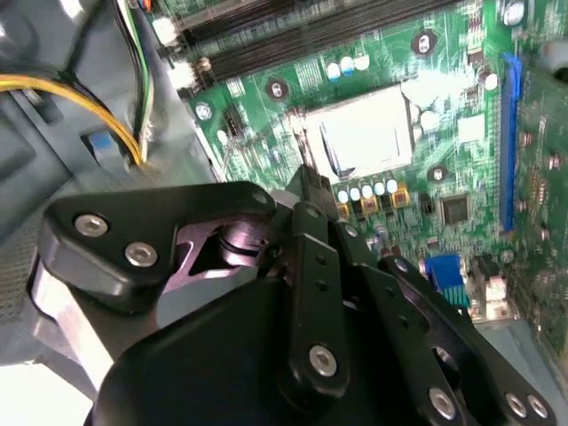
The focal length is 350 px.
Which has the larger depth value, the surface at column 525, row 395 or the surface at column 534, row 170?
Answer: Farther: the surface at column 534, row 170
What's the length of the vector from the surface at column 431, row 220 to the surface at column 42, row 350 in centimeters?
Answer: That's roughly 21.3 cm.
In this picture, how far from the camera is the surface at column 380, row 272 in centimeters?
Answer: 10.3 cm, roughly.
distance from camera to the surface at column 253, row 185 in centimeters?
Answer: About 11.8 cm.
